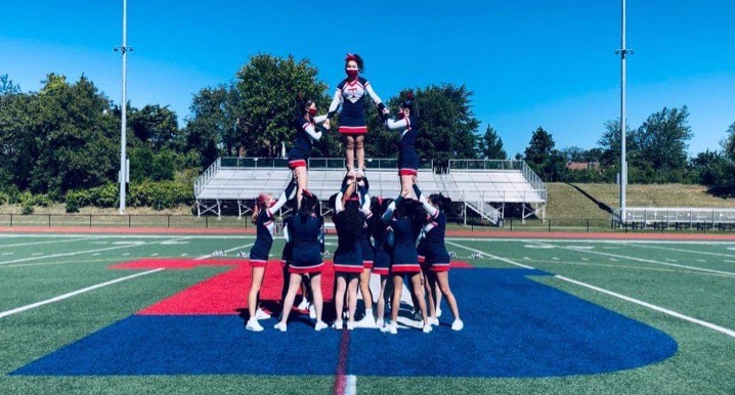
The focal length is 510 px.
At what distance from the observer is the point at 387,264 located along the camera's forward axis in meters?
7.95

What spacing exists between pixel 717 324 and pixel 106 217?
43064 mm

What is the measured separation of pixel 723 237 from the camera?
33.7 m

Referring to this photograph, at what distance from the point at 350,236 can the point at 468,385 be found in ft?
9.58

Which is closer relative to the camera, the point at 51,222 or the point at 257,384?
the point at 257,384

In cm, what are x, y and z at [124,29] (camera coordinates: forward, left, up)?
(4280, 2017, 1397)

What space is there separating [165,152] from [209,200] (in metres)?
14.0

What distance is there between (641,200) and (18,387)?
191 feet

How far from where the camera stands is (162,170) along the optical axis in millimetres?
52794

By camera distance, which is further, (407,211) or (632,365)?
(407,211)

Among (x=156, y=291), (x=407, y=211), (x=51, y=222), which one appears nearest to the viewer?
(x=407, y=211)

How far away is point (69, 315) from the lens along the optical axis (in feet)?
29.1

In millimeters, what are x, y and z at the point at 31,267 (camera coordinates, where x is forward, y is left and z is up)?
(15671, 10229, -2133)

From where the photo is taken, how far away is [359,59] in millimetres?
8979

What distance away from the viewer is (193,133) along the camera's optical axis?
73299 millimetres

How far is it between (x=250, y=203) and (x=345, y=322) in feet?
127

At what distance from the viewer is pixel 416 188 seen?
8.53 metres

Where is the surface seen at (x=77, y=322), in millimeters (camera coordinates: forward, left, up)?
(8327, 4694, -2028)

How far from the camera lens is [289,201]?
850 cm

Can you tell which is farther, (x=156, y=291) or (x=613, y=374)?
(x=156, y=291)

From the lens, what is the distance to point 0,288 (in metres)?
11.9

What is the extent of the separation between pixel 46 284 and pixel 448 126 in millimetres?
51925

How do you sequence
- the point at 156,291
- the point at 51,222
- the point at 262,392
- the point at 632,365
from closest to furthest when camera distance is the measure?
the point at 262,392
the point at 632,365
the point at 156,291
the point at 51,222
